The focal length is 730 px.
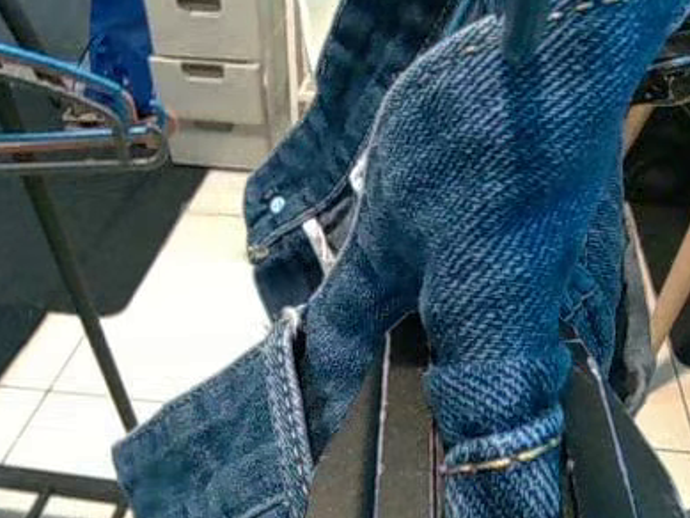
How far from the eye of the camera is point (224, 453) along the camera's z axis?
14.5cm

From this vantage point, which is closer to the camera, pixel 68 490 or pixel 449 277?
pixel 449 277

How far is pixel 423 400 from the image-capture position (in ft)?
0.254

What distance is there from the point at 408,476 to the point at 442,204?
0.090 ft

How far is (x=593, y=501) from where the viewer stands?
6.7cm

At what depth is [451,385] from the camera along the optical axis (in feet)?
0.242

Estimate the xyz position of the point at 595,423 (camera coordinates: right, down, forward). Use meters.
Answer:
(0.027, 0.017, 0.075)

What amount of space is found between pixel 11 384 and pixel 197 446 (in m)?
1.205

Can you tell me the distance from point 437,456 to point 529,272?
2.1 cm

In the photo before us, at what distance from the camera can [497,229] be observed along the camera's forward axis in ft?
0.236

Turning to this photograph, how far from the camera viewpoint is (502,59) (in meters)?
0.068

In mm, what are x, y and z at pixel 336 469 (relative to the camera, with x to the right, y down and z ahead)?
(-1, 21, 75)

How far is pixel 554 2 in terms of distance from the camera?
64 mm

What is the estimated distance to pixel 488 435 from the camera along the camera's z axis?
0.071m

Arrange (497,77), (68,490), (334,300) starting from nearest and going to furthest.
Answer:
(497,77) < (334,300) < (68,490)

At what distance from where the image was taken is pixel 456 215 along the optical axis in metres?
0.074

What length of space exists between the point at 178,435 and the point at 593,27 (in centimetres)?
12.7

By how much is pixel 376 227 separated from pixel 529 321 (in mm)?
26

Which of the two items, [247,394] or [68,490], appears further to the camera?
[68,490]

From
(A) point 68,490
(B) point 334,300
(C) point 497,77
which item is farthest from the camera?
(A) point 68,490

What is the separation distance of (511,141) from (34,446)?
1.206 meters

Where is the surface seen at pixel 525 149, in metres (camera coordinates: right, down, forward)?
(0.018, -0.011, 0.069)
